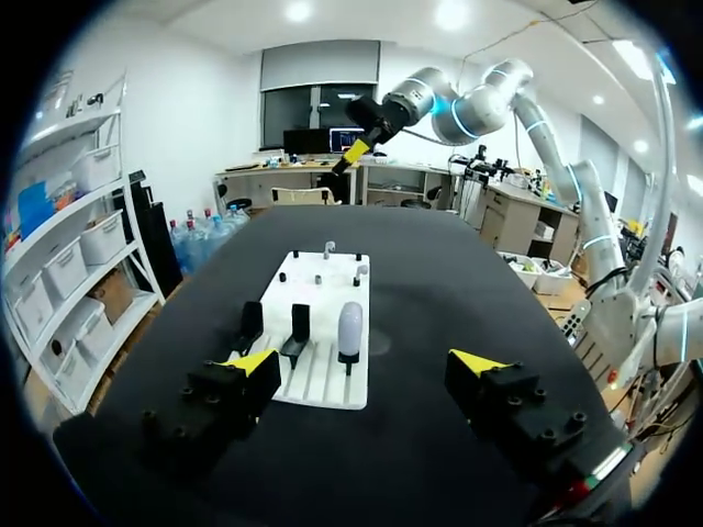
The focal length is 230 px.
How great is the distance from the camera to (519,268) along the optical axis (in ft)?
4.71

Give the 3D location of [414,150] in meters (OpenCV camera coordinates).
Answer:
(0.658, -1.472, 2.591)

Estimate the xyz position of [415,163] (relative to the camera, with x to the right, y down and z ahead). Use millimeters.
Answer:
(664, -1305, 2611)

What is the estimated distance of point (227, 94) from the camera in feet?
6.25

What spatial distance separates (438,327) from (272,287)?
0.838 ft

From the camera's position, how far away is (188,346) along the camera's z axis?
0.754 feet

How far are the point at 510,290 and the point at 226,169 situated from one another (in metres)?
2.96

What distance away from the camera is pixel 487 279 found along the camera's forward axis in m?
0.40

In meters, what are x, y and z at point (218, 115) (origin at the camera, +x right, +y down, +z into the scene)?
(-1.703, -1.802, 1.891)

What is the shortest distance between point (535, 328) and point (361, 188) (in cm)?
248.5

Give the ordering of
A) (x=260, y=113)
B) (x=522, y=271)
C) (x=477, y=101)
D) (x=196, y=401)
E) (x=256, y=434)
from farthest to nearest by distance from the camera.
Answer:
(x=260, y=113), (x=522, y=271), (x=477, y=101), (x=256, y=434), (x=196, y=401)

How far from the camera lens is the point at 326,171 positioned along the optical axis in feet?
7.52

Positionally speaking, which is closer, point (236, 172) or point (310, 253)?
point (310, 253)

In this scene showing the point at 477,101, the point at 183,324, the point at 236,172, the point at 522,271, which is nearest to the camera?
the point at 183,324

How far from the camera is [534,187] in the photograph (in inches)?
77.02

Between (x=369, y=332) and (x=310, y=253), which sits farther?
(x=310, y=253)

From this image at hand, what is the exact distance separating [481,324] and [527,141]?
3.39 m

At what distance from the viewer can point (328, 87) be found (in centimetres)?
231.0

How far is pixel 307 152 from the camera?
7.772 feet

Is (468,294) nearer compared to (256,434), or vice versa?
(256,434)

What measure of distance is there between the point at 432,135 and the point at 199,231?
276.1 cm

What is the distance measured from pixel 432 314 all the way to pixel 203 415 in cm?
30.9

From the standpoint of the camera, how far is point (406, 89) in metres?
0.37
